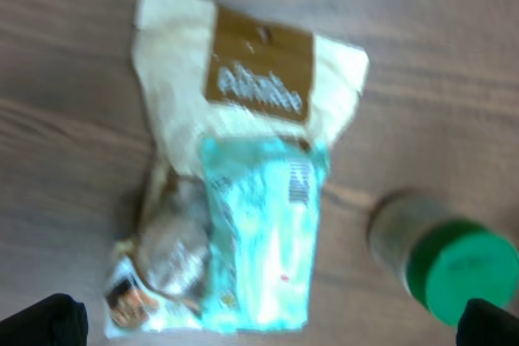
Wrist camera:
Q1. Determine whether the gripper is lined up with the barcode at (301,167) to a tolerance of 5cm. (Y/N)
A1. Y

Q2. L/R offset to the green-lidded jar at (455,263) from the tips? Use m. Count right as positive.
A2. +0.12

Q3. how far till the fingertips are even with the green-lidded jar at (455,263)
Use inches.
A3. 4

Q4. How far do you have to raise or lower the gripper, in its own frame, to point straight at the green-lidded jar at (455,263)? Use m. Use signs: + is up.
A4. -0.07

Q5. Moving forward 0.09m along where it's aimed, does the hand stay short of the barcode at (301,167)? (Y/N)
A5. Y

